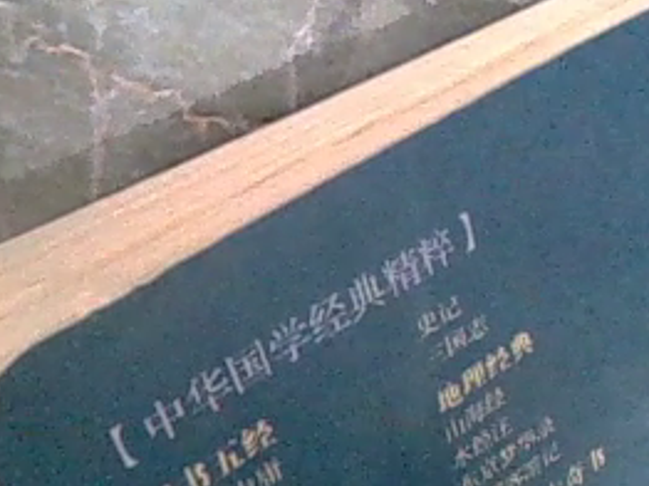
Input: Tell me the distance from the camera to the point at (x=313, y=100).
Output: 8.5 cm
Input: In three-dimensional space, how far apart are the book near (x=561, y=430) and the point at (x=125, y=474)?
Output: 4.2 cm
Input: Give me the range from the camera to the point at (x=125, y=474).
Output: 6.8 cm
